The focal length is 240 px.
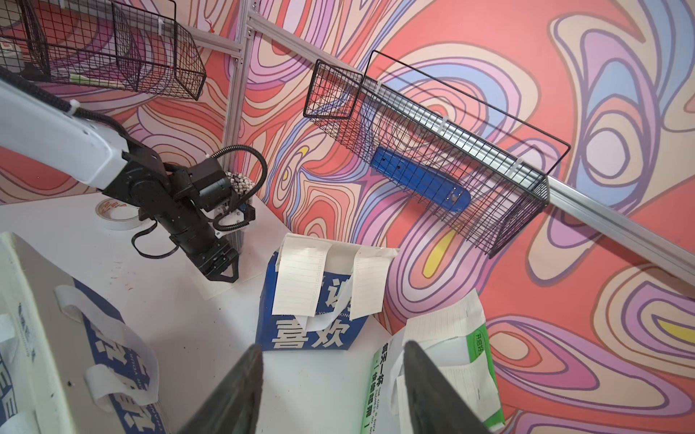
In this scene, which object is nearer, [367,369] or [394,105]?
[394,105]

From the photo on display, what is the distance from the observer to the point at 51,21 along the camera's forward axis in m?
0.45

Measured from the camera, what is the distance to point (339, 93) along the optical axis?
585 millimetres

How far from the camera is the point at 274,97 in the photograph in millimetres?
720

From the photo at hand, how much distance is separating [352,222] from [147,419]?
0.51 m

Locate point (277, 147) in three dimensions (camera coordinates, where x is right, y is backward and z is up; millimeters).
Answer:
(-183, -760, 201)

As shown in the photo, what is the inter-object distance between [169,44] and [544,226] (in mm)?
875

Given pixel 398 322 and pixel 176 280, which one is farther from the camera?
pixel 398 322

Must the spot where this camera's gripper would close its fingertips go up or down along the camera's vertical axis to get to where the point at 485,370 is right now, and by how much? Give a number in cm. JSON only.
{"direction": "down", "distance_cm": 12.3}

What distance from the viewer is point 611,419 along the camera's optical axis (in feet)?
1.35

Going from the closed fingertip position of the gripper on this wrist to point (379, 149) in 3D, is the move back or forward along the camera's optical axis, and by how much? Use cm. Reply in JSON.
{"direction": "forward", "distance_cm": 26.8}

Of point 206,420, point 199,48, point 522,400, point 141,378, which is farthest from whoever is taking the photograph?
point 199,48

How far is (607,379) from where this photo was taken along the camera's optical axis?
405 millimetres

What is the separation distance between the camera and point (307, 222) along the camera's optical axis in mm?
753

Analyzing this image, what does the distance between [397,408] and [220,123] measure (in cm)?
86.0

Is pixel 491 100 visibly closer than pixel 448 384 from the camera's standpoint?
No

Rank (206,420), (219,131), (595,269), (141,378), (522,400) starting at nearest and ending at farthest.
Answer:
(206,420) < (141,378) < (595,269) < (522,400) < (219,131)

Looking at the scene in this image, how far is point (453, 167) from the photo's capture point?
479 mm

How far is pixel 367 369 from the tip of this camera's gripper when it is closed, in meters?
0.51

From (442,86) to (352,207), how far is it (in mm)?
322

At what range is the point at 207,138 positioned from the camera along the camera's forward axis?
808 millimetres

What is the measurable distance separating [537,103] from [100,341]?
0.65 m

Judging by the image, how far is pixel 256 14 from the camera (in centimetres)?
64.4

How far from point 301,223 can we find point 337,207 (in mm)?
151

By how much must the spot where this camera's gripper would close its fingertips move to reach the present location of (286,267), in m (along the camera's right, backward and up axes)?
(-0.078, -0.283, -0.023)

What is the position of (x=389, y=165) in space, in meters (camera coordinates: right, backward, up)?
(0.081, -0.365, 0.072)

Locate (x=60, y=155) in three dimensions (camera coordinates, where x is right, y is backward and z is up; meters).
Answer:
(-0.307, -0.271, 0.064)
